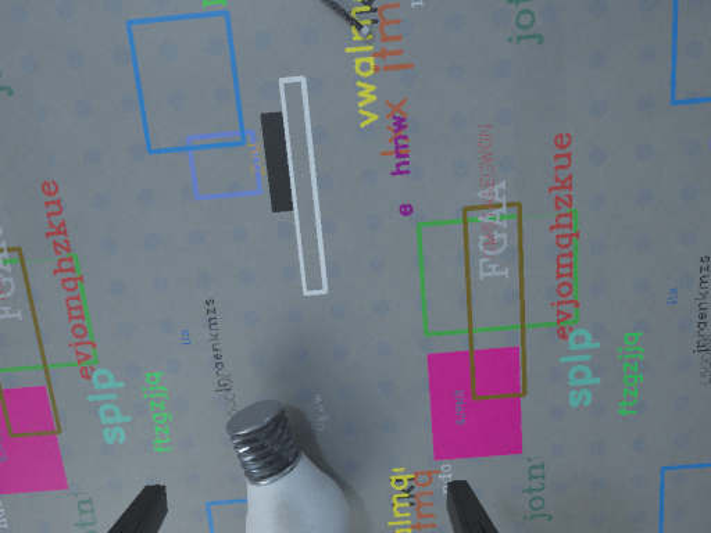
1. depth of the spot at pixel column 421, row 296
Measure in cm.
23.5 cm.
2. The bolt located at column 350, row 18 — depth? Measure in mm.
209 mm.
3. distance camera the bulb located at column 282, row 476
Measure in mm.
216 mm.
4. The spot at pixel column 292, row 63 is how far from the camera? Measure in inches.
8.5 in.
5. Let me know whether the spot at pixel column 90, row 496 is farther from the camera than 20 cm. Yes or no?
Yes.
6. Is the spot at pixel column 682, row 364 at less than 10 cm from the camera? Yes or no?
No.
